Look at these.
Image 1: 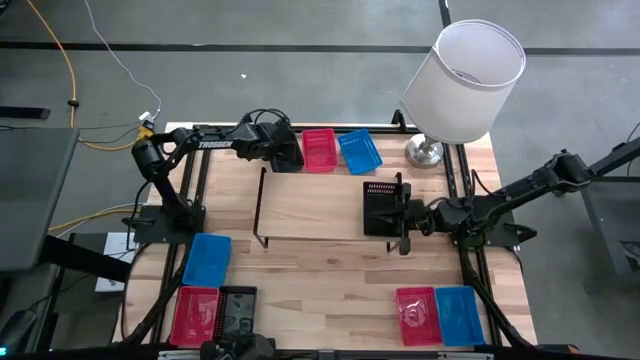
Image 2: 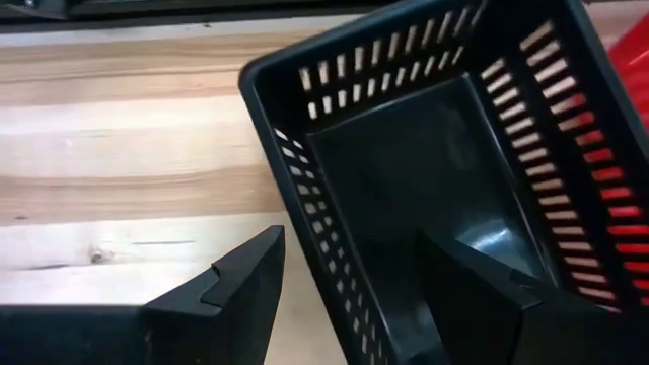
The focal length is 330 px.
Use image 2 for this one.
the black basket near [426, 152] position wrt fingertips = right: 3.8 cm / up: 1.6 cm / forward: 5.8 cm
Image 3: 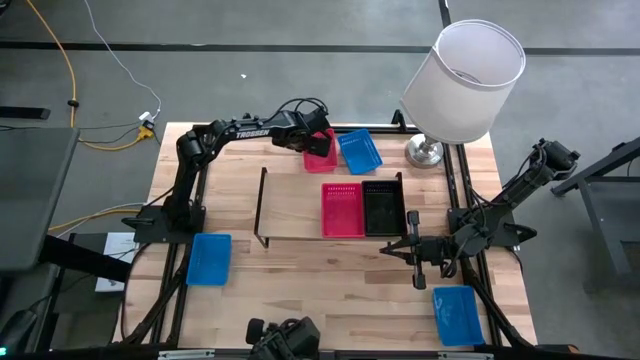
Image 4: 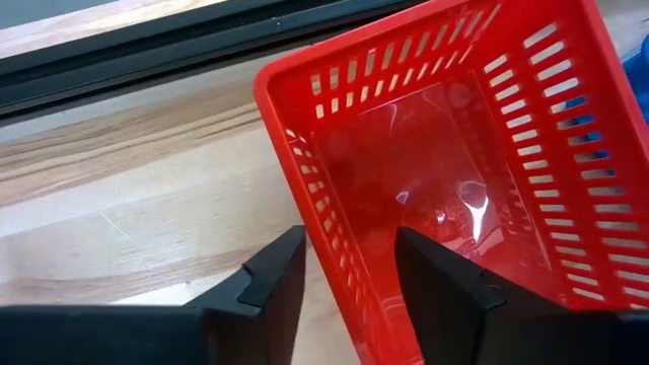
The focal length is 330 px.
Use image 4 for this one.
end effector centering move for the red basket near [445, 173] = right: 4.7 cm / up: 0.6 cm
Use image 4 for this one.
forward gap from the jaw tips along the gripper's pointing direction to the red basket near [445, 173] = 5.5 cm
